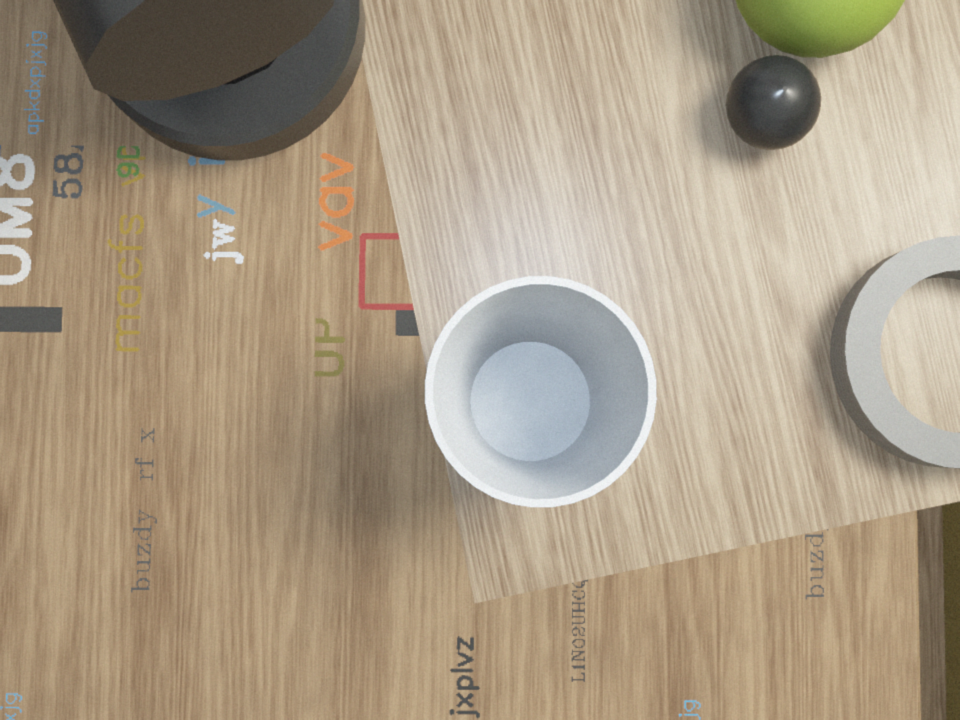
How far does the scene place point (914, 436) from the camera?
0.534 meters

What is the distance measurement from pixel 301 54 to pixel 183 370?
6.34 inches

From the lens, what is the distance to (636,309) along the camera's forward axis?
0.563m

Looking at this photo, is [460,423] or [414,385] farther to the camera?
[414,385]

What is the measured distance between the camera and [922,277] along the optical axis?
53.9 centimetres

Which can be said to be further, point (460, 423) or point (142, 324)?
point (142, 324)

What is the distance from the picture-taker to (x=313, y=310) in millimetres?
564

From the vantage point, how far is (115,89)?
0.445m

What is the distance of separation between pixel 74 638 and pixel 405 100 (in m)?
0.305

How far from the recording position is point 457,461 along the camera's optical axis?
450 millimetres

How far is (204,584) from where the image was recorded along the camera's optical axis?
55.4 cm

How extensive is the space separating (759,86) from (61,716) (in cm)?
44.0

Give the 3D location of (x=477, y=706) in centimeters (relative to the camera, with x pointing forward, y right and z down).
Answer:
(55.0, -0.1, 16.5)

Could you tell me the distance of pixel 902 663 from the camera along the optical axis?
550 mm

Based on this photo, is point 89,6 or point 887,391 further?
point 887,391

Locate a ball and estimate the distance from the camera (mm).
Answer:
(773, 102), 527 mm

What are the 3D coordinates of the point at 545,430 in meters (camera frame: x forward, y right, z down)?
(0.555, 0.031, 0.034)

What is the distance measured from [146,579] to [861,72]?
427 millimetres
